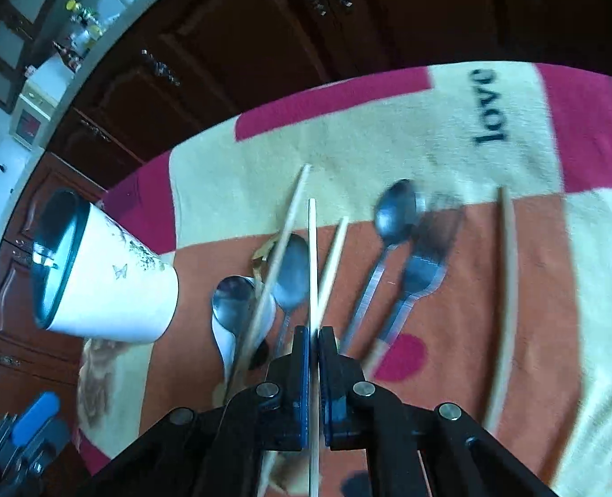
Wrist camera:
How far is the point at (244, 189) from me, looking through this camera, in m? The point at (244, 189) sits about 0.225 meters away.
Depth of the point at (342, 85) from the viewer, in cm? Around 17.6 centimeters.
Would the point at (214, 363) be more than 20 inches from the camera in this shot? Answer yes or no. No.
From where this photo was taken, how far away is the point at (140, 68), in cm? Approximately 50.0 centimeters.
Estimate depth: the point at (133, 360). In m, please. Around 0.237 meters.
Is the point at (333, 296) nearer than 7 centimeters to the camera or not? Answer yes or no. No.
